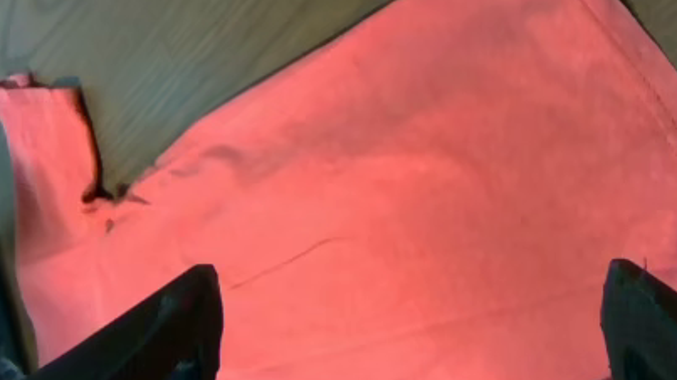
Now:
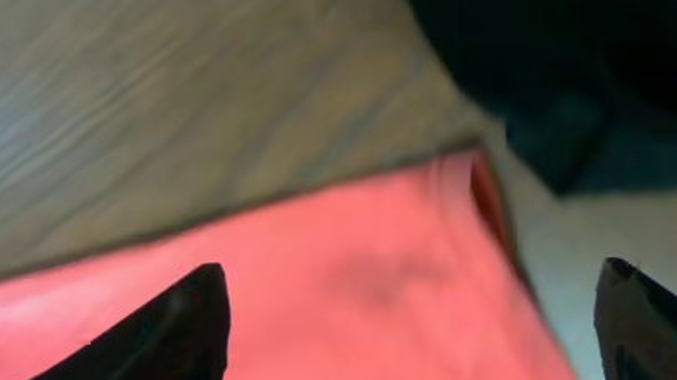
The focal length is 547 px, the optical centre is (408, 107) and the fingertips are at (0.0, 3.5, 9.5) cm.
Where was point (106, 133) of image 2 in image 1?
out of view
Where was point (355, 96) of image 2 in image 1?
out of view
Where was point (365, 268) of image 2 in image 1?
[494, 16]
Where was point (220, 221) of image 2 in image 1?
[377, 13]
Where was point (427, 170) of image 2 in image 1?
out of view
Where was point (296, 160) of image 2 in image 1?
out of view
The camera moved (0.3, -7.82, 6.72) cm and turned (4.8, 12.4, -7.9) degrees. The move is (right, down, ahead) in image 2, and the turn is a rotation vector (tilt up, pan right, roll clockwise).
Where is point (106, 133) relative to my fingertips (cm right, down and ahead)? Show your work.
Same point in image 1: out of view, so can't triangulate
Depth ≈ 24.2 cm
Right of the camera = (x - centre x) · depth / focal length = (106 - 408) · 24.2 / 547 = -13.4 cm
Down from the camera = (y - centre y) · depth / focal length = (133 - 107) · 24.2 / 547 = 1.2 cm
Offset = (right, down, depth) - fingertips = (-13.4, 1.2, 24.2) - (0.0, 3.5, 9.5) = (-13.4, -2.3, 14.7) cm
If I closed now, would that point be between the fingertips? no
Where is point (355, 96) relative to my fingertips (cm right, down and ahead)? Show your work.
Same point in image 1: out of view, so can't triangulate
Depth ≈ 20.6 cm
Right of the camera = (x - centre x) · depth / focal length = (355 - 408) · 20.6 / 547 = -2.0 cm
Down from the camera = (y - centre y) · depth / focal length = (96 - 107) · 20.6 / 547 = -0.4 cm
Offset = (right, down, depth) - fingertips = (-2.0, -0.4, 20.6) - (0.0, 3.5, 9.5) = (-2.0, -3.9, 11.1) cm
If I closed now, would that point be between the fingertips? no
